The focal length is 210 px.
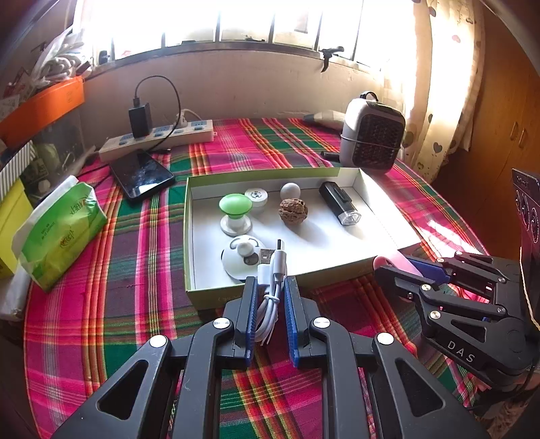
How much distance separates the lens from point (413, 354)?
0.439 ft

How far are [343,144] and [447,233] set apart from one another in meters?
0.243

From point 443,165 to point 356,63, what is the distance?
666mm

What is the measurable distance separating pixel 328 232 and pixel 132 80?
1.845ft

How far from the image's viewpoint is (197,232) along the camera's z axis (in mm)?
212

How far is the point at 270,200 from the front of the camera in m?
0.259

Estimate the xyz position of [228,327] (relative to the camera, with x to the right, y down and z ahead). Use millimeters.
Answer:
(-16, 39, 75)

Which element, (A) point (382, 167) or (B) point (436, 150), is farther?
(B) point (436, 150)

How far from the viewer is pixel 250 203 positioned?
20.7 centimetres

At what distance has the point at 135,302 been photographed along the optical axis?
0.499 feet

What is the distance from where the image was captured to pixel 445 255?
22.7 centimetres

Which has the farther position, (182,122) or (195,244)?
(182,122)

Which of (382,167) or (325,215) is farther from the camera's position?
(382,167)

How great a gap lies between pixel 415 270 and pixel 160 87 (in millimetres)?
604

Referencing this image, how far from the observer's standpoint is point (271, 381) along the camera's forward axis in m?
0.125

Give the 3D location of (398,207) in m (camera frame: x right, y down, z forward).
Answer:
(0.207, -0.036, 0.289)

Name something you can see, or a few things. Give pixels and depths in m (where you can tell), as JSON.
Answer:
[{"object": "open box", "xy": [378, 189], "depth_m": 0.249}, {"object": "coiled white USB cable", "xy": [272, 280]}]

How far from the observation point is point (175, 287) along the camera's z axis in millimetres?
169
